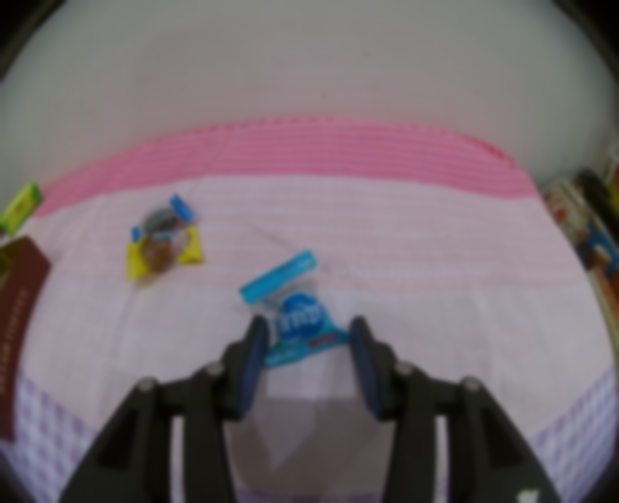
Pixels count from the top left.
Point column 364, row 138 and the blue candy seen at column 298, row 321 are twenty-eight centimetres apart.
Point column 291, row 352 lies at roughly twelve centimetres from the camera.
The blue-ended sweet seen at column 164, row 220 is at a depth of eighteen centimetres.
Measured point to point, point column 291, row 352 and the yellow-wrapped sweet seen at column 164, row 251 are twelve centimetres apart.
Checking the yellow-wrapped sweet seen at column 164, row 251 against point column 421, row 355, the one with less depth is point column 421, row 355.
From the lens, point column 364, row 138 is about thirty centimetres away.
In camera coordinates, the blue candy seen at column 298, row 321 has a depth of twelve centimetres.
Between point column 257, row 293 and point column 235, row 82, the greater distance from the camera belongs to point column 235, row 82.
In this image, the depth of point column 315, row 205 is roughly twenty-one centimetres.
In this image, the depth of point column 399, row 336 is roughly thirteen centimetres.
